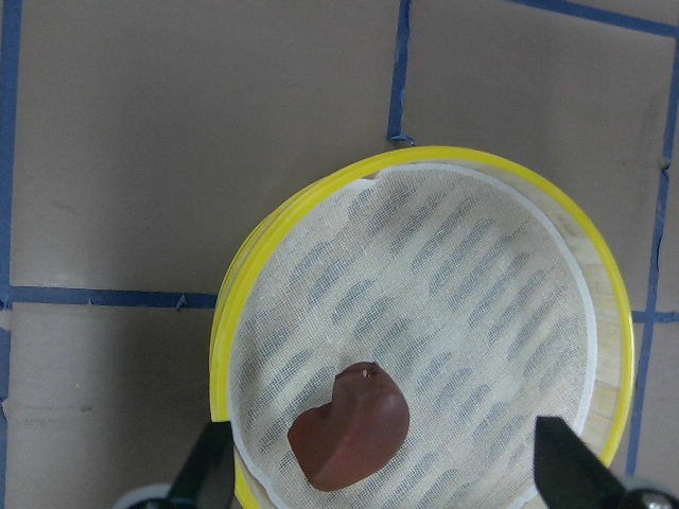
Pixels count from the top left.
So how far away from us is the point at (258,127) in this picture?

33.4cm.

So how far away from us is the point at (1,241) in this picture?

30.3cm.

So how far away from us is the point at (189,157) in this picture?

32.5cm.

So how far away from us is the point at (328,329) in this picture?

26.4cm.

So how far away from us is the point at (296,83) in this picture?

33.7cm.

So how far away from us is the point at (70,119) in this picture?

30.7cm.

